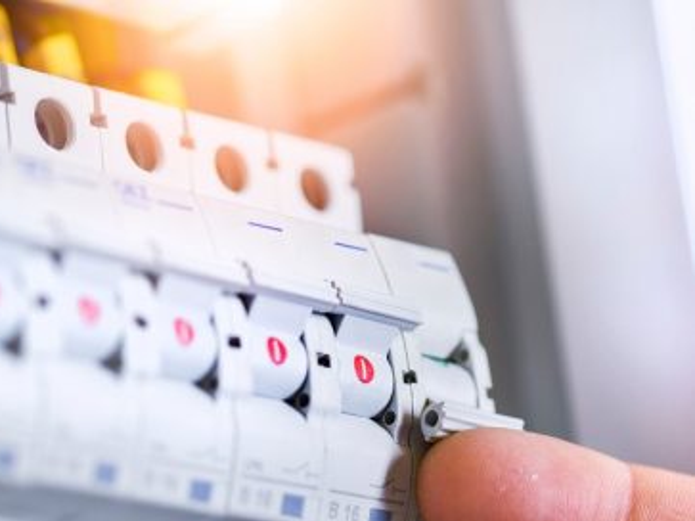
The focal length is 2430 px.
What distance separates the breaker switch lever at (462, 420) from the camera?
a. 20.2 centimeters
b. 64.5 centimeters
c. 36.1 centimeters
d. 115.3 centimeters
c.
Note to self: check how much farther pixel (293, 161) is from the camera than pixel (171, 355).
a. 3.1 centimeters
b. 16.9 centimeters
c. 5.4 centimeters
d. 9.6 centimeters
c.
Looking at this photo, what's the depth of pixel (358, 326)?
a. 145.7 centimeters
b. 72.0 centimeters
c. 35.6 centimeters
d. 17.6 centimeters
c.
Could you estimate how far pixel (504, 497) is from the camera?
a. 17.5 centimeters
b. 35.5 centimeters
b.
